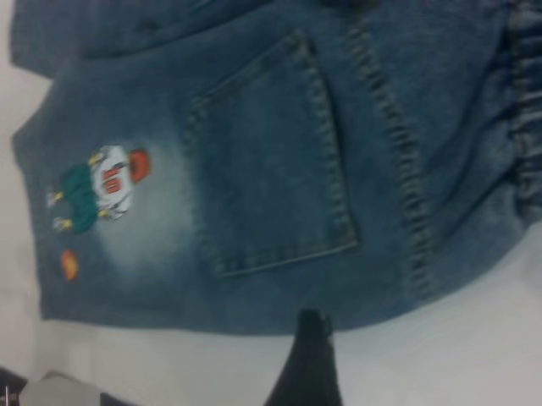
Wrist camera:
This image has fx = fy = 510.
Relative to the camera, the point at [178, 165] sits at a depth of 15 in.
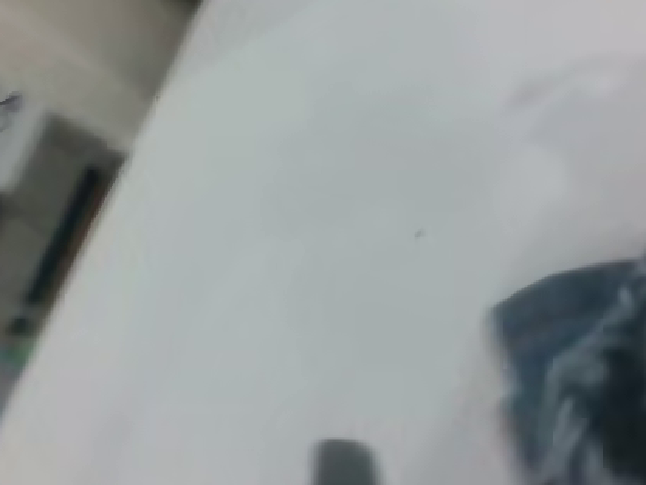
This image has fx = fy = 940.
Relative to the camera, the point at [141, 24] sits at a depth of 29 in.
